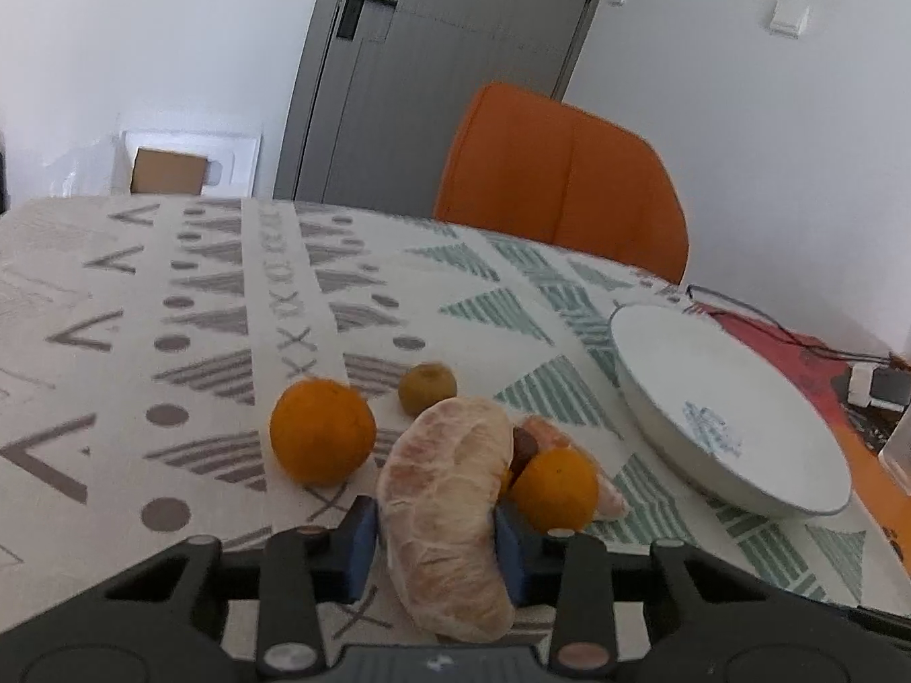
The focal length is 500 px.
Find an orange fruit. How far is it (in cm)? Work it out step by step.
Pixel: (321, 429)
Edges: (285, 391), (354, 470)
Size in pixels = √((354 - 285)² + (470 - 391)²) = 105 px
Real size ≈ 3.9 cm
Distance = focal length × real size / size in pixels = 500 × 3.9 / 105 = 18.6 cm
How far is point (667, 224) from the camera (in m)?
0.762
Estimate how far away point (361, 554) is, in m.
0.111
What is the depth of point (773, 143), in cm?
79.8
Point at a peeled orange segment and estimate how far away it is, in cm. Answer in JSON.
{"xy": [441, 475], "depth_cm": 14.4}
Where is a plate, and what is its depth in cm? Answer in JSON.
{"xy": [721, 414], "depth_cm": 32.3}
